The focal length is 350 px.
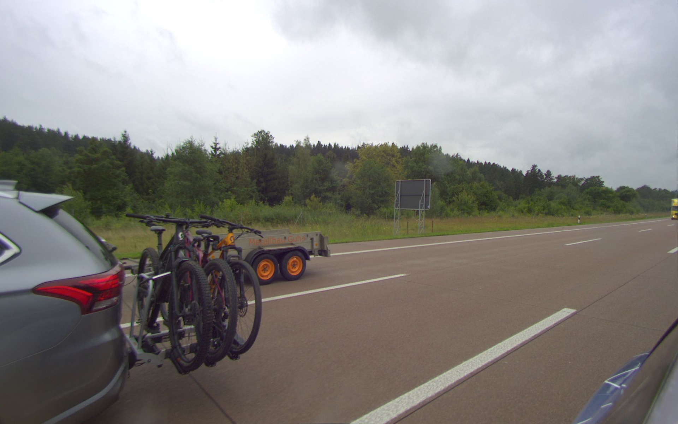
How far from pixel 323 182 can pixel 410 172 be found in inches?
926

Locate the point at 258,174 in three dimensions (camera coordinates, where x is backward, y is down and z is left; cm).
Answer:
(-5927, -542, 1284)

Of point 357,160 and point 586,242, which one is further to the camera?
point 357,160

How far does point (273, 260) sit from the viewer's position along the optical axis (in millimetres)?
7160

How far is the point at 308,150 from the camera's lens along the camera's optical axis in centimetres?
5625

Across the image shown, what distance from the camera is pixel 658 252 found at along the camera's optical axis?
489 inches

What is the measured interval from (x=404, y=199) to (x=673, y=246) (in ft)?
46.5

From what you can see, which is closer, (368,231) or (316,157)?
(368,231)

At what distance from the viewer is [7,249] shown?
5.93 feet

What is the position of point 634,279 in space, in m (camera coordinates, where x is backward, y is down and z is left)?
(-7.52, 1.48, -6.42)

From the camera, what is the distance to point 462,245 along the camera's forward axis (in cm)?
1485

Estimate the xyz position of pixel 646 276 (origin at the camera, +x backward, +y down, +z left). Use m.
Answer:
(-7.85, 1.49, -6.98)

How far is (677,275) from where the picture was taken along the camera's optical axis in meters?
8.13

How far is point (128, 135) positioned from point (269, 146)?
87.2ft

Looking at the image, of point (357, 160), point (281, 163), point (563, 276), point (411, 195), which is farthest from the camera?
point (281, 163)

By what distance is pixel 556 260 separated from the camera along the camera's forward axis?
10.4m

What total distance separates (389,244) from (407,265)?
218 inches

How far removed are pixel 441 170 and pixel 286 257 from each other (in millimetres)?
59616

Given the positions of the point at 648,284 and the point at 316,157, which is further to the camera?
the point at 316,157

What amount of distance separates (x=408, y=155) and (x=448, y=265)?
5562cm

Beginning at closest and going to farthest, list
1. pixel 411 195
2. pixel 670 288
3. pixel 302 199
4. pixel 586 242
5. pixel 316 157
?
pixel 670 288, pixel 586 242, pixel 411 195, pixel 302 199, pixel 316 157

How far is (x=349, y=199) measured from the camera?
52668 millimetres

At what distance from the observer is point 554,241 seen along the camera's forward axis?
53.9ft
